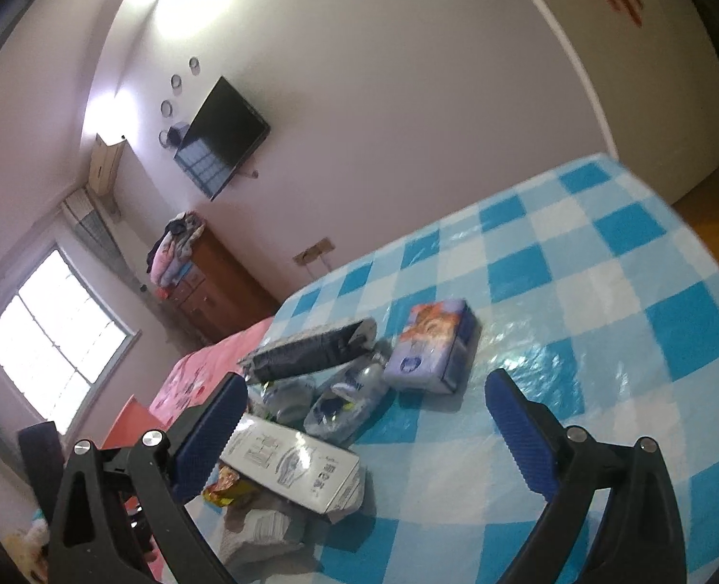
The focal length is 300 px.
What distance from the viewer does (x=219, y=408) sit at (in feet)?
0.285

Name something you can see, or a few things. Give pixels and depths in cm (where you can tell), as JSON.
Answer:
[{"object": "crushed clear bottle", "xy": [343, 400]}, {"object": "carton", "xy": [290, 467], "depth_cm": 17.9}]

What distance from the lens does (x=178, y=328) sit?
2.575 m

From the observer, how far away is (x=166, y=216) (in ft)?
6.767

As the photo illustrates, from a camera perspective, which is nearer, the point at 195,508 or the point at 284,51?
the point at 195,508

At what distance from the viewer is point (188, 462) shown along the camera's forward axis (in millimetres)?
64

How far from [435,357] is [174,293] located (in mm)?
2646

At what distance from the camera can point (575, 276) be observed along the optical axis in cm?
18.0

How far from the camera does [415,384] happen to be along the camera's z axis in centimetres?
19.9

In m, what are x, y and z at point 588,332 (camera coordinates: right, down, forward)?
(0.145, 0.026, 0.146)

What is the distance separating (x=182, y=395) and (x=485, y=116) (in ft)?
5.542

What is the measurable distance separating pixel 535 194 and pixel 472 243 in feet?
0.327

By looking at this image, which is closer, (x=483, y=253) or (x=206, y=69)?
(x=483, y=253)

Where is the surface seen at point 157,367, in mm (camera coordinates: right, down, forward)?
(-1953, 729, 2297)

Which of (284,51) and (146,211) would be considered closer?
(284,51)

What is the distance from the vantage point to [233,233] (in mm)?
1943

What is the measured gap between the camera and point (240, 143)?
1.328 meters

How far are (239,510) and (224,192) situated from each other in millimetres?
1890
